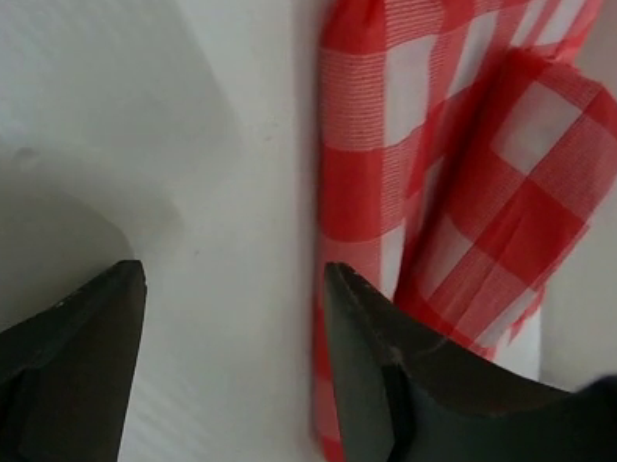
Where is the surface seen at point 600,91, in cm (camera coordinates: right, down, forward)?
(10.7, -5.2, 23.0)

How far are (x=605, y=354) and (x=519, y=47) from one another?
2.100 feet

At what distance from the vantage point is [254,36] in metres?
0.165

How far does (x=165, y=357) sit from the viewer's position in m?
0.171

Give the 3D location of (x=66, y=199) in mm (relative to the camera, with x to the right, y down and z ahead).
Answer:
(-52, -7, 128)

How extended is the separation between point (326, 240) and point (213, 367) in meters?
0.058

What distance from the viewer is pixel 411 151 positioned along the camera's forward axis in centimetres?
20.7

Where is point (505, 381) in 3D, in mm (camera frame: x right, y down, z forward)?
(24, 19, 79)

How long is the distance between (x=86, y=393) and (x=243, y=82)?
9.7cm

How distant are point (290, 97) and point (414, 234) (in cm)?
9.5

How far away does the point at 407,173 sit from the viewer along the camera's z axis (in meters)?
0.214

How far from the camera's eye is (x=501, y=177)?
244mm

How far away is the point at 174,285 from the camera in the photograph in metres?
0.166

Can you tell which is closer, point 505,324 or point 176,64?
point 176,64

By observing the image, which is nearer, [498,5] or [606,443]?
[606,443]

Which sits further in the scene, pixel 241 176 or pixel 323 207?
pixel 323 207

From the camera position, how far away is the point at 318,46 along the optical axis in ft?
0.630

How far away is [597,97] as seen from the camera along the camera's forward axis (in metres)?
0.230

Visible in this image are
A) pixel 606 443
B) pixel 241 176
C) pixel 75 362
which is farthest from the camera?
pixel 241 176

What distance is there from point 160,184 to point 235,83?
0.117ft

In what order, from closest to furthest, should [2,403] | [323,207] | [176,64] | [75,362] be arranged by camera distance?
[2,403]
[75,362]
[176,64]
[323,207]

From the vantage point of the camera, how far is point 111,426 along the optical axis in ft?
0.381
